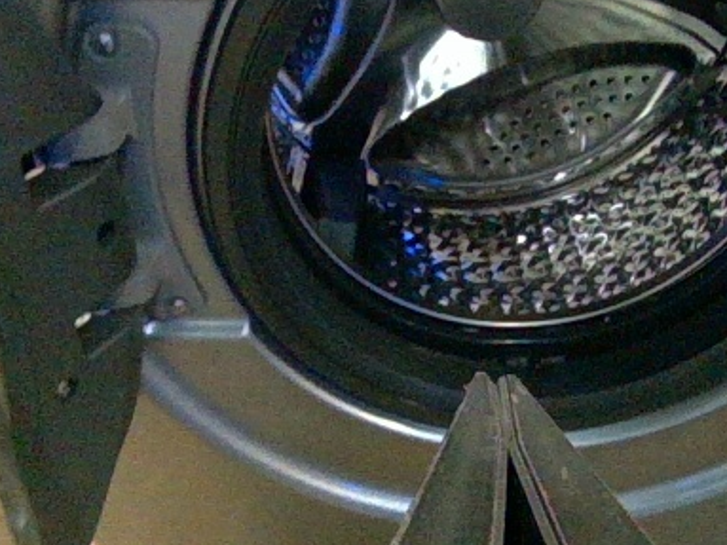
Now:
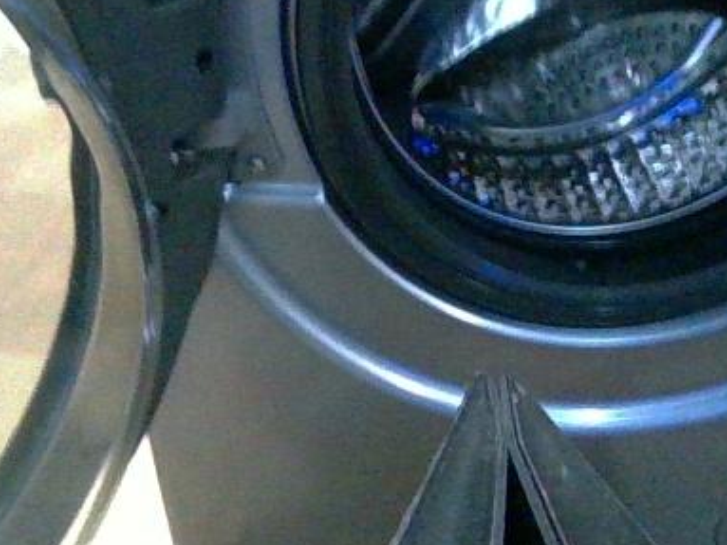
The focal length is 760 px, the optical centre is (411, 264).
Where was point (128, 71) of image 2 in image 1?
[16, 273]
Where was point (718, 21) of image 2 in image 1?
[671, 73]
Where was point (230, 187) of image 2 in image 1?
[153, 325]
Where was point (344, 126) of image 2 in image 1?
[266, 262]
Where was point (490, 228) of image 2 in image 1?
[429, 333]
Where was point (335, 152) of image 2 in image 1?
[258, 288]
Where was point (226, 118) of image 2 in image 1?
[137, 275]
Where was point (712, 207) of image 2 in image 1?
[653, 303]
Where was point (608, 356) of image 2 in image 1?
hidden
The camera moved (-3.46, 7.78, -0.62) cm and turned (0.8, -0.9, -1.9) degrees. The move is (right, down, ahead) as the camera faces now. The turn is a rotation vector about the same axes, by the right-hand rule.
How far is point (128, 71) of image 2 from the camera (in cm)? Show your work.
In image 1: (16, 273)
Lens distortion: small
With the camera's turn undone = (16, 273) rotated by (-0.8, 0.9, 1.9) degrees = (31, 271)
Shift in y = 271 - 71 = 200 px
Pixels from centre = 271 - 264 = 7 px
Depth = (focal length × move down - pixels from centre × move ahead) / shift = (760 × 7.78 - 7 × (-0.62)) / 200 = (5912.8 - (-4.34)) / 200 = 5917.14 / 200 = 29.6 cm
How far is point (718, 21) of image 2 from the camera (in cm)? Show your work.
In image 1: (671, 73)
Lens distortion: small
With the camera's turn undone = (671, 73) rotated by (-0.8, 0.9, 1.9) degrees = (690, 92)
Shift in y = 92 - 21 = 71 px
Pixels from centre = 92 - 264 = -172 px
Depth = (focal length × move down - pixels from centre × move ahead) / shift = (760 × 7.78 - (-172) × (-0.62)) / 71 = (5912.8 - 106.64) / 71 = 5806.16 / 71 = 81.8 cm
